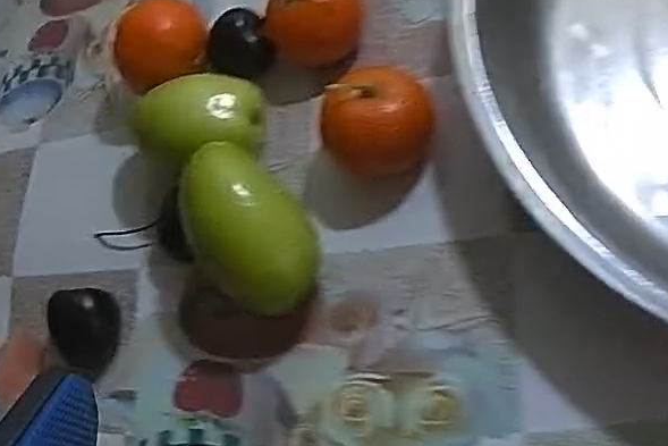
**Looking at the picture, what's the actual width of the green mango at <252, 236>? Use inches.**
1.4 in

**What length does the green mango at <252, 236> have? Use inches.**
2.1 in

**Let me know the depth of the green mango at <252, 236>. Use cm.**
20.1 cm

